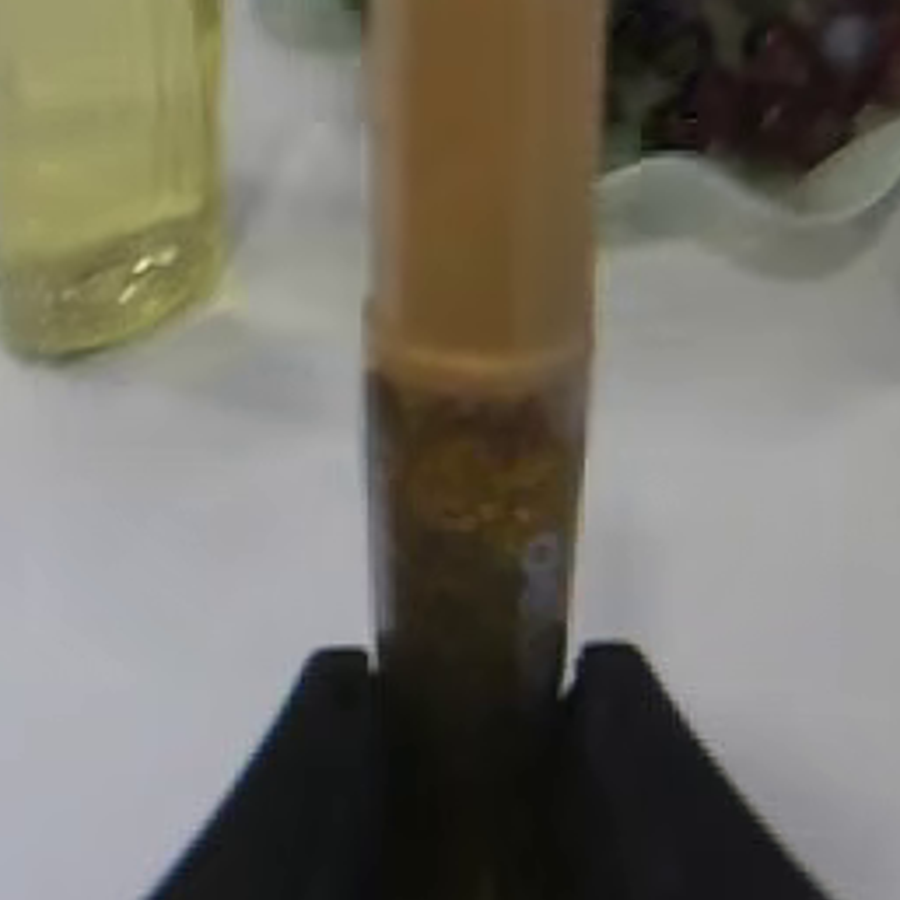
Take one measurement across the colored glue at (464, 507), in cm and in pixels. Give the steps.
Physical size ≈ 1.3 cm
Endpoints: (369, 507), (579, 507)
Size in pixels = 579 - 369 = 210 px
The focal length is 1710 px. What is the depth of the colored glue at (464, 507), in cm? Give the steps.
Distance = focal length · physical size / size in pixels = 1710 · 1.3 / 210 = 10.6 cm
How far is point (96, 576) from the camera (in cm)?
37.7
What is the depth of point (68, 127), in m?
0.36
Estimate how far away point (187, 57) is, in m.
0.37
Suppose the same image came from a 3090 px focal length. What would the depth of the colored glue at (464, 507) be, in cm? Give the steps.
Distance = focal length · physical size / size in pixels = 3090 · 1.3 / 210 = 19.1 cm
